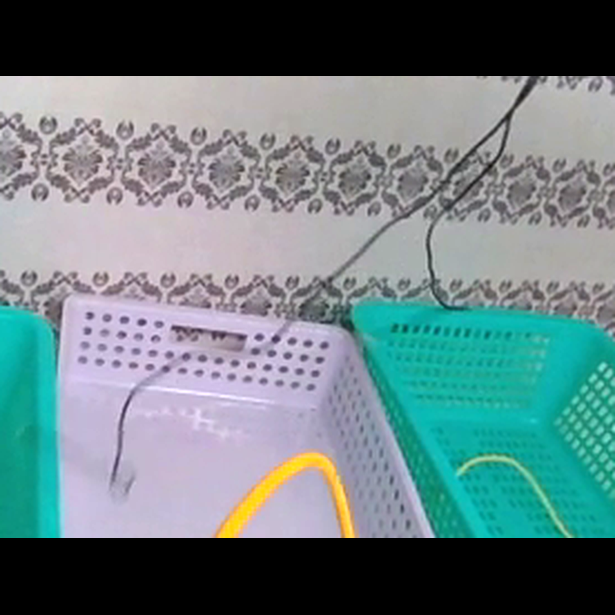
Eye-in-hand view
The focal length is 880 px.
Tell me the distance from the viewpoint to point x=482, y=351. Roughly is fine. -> Depth: 85 centimeters.
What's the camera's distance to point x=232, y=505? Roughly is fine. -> I'd say 68 centimeters.
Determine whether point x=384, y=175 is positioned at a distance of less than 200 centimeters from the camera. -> yep
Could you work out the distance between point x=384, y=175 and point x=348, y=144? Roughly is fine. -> They're about 5 centimeters apart.
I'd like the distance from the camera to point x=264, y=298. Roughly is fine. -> 80 centimeters or so.
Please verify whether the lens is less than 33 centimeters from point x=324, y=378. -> nope
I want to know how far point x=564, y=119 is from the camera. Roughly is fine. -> The depth is 82 centimeters.
